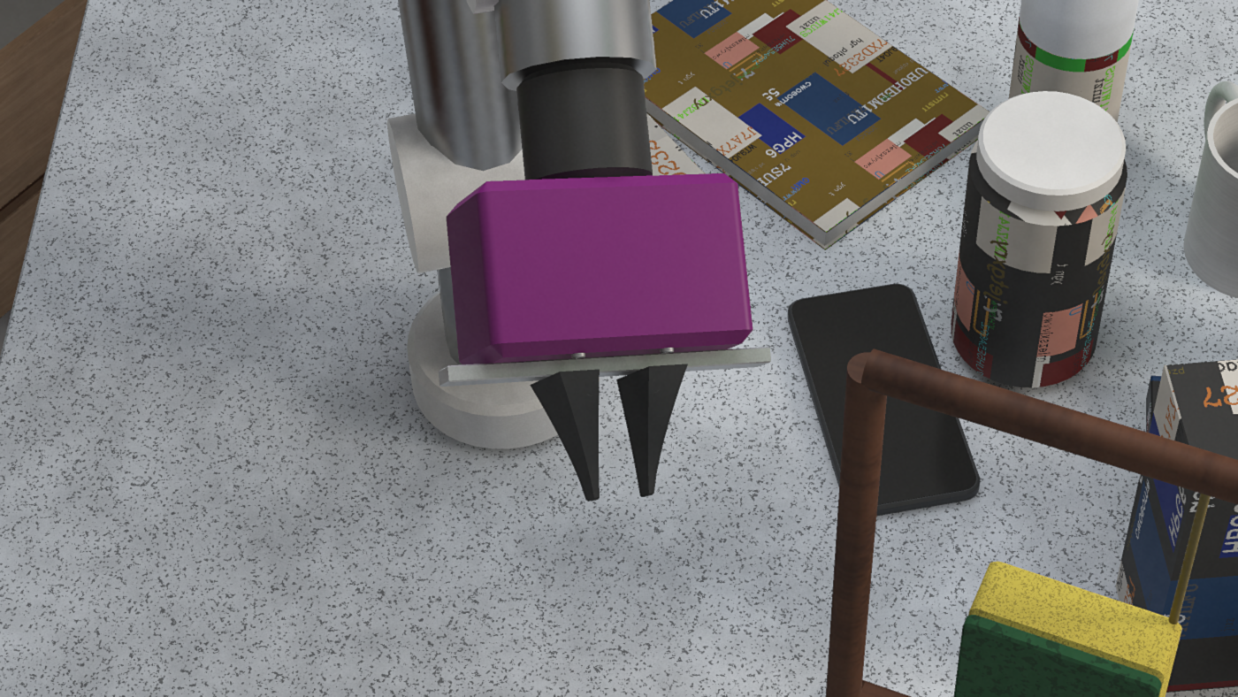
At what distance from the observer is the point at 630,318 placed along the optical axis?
2.917ft

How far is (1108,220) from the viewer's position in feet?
3.94

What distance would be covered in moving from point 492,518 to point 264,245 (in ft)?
0.76

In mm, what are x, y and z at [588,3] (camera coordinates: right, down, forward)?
(-11, -125, 898)

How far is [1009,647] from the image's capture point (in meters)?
0.90

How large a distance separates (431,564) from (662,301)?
373 mm

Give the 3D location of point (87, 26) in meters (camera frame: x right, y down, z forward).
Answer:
(-0.321, -0.195, 1.490)

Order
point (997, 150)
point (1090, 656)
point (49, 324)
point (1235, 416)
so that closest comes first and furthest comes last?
1. point (1090, 656)
2. point (1235, 416)
3. point (997, 150)
4. point (49, 324)

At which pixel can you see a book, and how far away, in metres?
(803, 107), 1.406 metres

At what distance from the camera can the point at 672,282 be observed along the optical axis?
896mm

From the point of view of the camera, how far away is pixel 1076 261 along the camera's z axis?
1.21 meters

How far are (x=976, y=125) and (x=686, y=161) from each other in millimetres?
175

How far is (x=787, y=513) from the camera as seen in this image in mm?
1242

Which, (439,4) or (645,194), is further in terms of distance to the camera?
(439,4)

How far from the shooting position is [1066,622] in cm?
89.9

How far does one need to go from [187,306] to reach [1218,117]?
56.0 cm

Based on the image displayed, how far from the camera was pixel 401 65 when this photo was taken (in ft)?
4.79

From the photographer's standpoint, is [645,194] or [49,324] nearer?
[645,194]

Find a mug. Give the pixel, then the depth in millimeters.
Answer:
[1217, 196], 1286 millimeters
